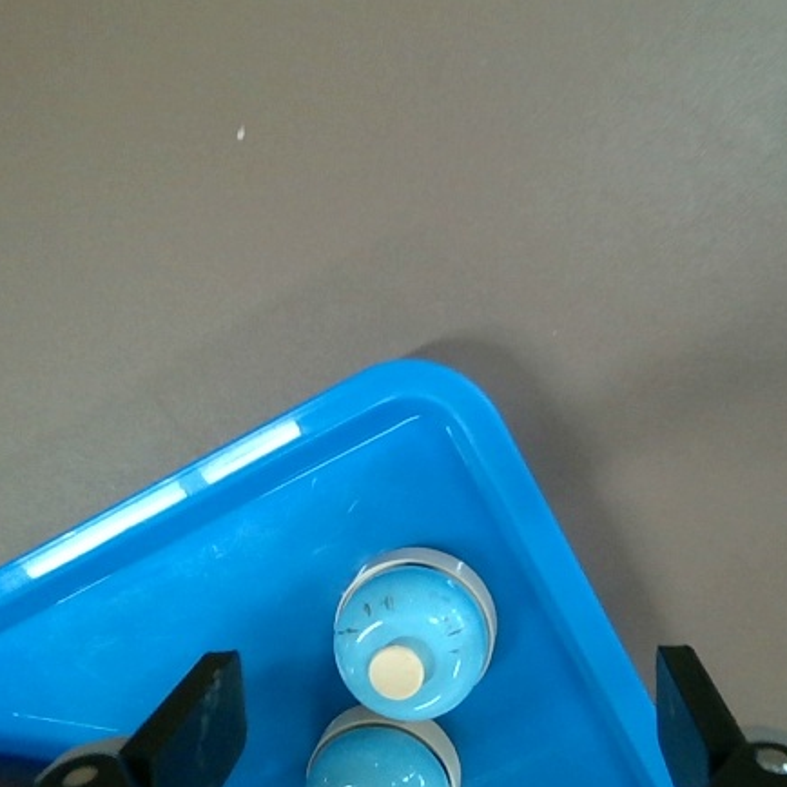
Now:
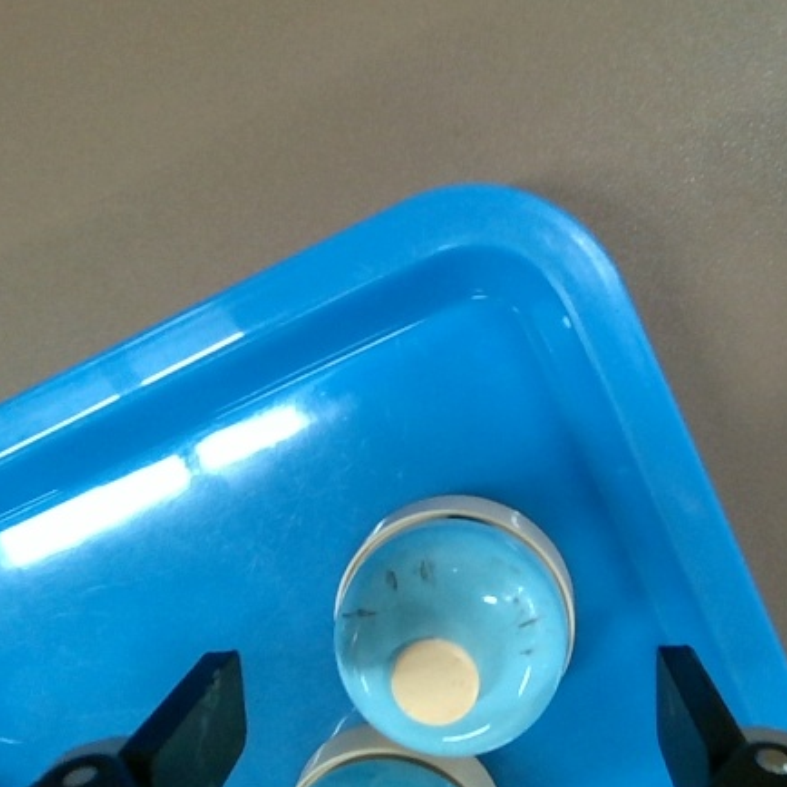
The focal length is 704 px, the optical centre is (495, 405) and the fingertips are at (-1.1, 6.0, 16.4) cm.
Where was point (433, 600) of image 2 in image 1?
[393, 621]
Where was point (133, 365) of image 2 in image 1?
[193, 479]
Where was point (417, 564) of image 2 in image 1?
[383, 598]
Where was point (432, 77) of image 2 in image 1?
[380, 273]
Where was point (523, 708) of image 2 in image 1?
[457, 686]
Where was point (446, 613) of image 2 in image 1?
[402, 629]
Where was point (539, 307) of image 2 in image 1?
[456, 427]
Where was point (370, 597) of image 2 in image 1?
[354, 620]
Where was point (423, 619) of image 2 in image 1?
[387, 633]
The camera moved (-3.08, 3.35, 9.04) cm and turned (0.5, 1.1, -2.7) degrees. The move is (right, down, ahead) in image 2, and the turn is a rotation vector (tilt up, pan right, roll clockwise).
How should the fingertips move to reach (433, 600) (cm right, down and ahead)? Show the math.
In image 1: (393, 621)
Lens distortion: small
Corrected for the turn = (393, 621) rotated by (-0.5, -1.1, 2.7) degrees = (369, 623)
Parallax in x = 369 − 433 = -64 px
Pixels from centre = 369 − 495 = -126 px
Depth = (focal length × move right − pixels from centre × move ahead) ÷ parallax = (704 × (-3.08) − (-126) × 9.04) ÷ (-64) = (-2168.32 − (-1139.04)) ÷ (-64) = -1029.28 ÷ (-64) = 16.1 cm
Right of the camera = (x − centre x) × depth ÷ focal length = (433 − 495) × 16.1 ÷ 704 = -1.4 cm
Down from the camera = (y − centre y) × depth ÷ focal length = (600 − 405) × 16.1 ÷ 704 = 4.5 cm
Offset = (right, down, depth) − fingertips = (-1.4, 4.5, 16.1) − (-1.1, 6.0, 16.4) = (-0.3, -1.5, -0.3) cm
If I closed now, would that point be between the fingertips? maybe
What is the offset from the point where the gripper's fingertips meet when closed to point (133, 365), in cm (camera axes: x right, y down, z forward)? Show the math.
In image 1: (193, 479)
Lens distortion: small
Corrected for the turn = (193, 479) rotated by (-0.5, -1.1, 2.7) degrees = (173, 471)
Parallax in y = 471 − 365 = 106 px
Pixels from centre = 471 − 405 = 66 px
Depth = (focal length × move down − pixels from centre × move ahead) ÷ parallax = (704 × 3.35 − 66 × 9.04) ÷ 106 = (2358.4 − 596.64) ÷ 106 = 1761.76 ÷ 106 = 16.6 cm
Right of the camera = (x − centre x) × depth ÷ focal length = (133 − 495) × 16.6 ÷ 704 = -8.5 cm
Down from the camera = (y − centre y) × depth ÷ focal length = (365 − 405) × 16.6 ÷ 704 = -0.9 cm
Offset = (right, down, depth) − fingertips = (-8.5, -0.9, 16.6) − (-1.1, 6.0, 16.4) = (-7.4, -6.9, 0.2) cm
If I closed now, would that point be between the fingertips? no
